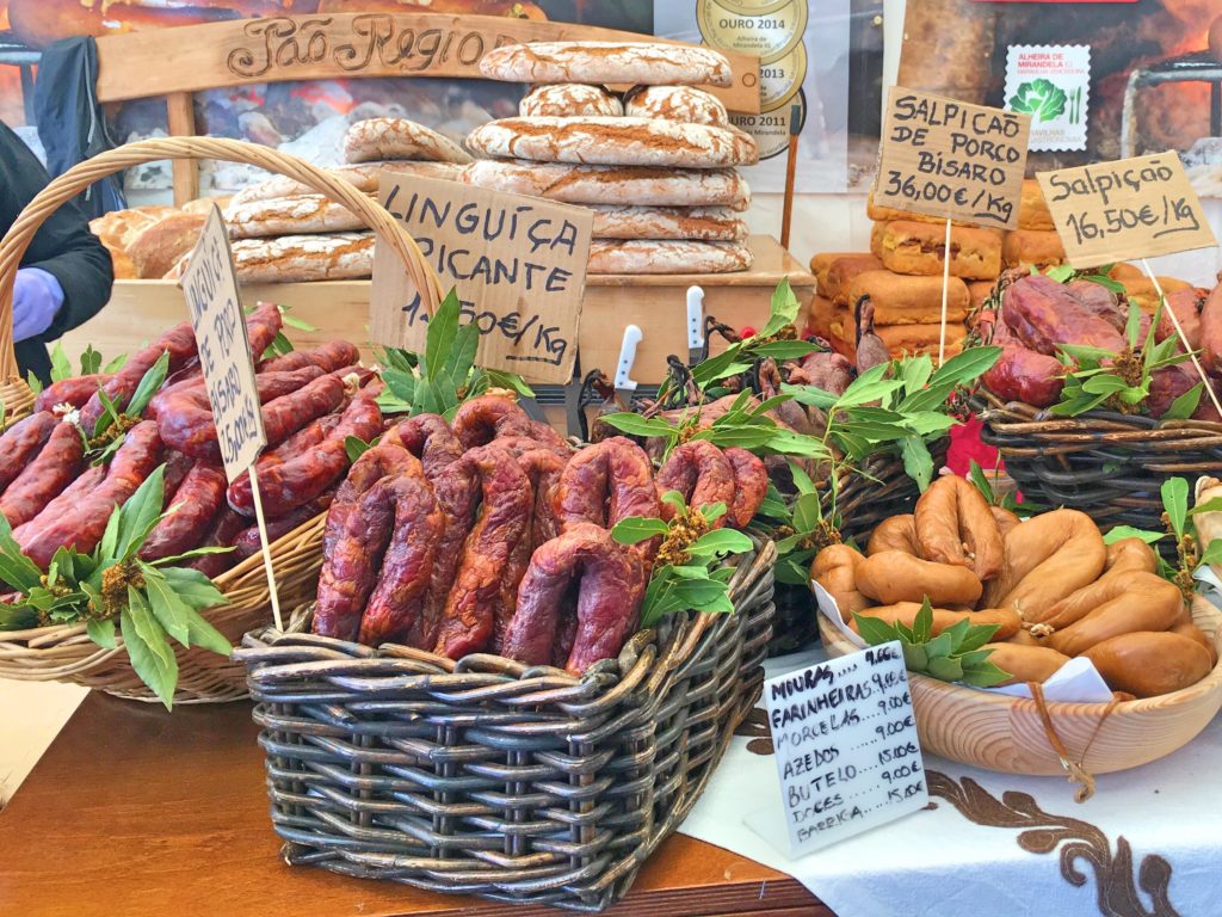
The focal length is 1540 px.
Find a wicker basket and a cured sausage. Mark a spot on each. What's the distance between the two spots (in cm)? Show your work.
Wicker basket: at (504, 755), depth ≈ 96.9 cm
Cured sausage: at (488, 554), depth ≈ 103.3 cm
Gap across the image ≈ 12.3 cm
Depth gap = 103.3 − 96.9 = 6.4 cm
Distance = √(gap across the image² + depth gap²) = √(12.3² + 6.4²) = 13.9 cm
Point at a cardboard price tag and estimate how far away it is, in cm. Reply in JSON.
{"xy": [223, 346], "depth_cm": 106.8}
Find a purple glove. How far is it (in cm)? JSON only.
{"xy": [35, 302], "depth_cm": 174.3}
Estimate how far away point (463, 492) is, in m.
1.047
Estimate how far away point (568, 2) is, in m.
2.775
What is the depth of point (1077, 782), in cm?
106.8
